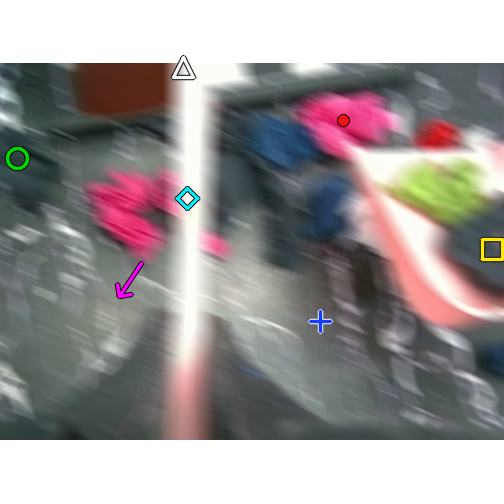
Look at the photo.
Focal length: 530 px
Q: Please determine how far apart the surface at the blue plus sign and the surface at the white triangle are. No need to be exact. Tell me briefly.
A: I get 30 cm.
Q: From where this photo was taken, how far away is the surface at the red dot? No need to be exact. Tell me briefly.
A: 43 cm, roughly.
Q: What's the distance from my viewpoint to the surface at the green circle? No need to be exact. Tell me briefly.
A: Roughly 37 cm from the viewpoint.
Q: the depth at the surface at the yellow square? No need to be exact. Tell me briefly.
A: Its depth is about 34 cm.
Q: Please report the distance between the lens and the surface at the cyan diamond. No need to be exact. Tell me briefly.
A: It's about 14 cm away.
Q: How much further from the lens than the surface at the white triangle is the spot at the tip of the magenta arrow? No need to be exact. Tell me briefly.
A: I'd say 24 cm.
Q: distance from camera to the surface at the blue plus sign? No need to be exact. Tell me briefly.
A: 41 cm from the camera.
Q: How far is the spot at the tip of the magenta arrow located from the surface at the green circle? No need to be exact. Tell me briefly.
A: Roughly 13 cm in a straight line.
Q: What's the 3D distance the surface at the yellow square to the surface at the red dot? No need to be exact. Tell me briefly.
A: The distance is about 15 cm.
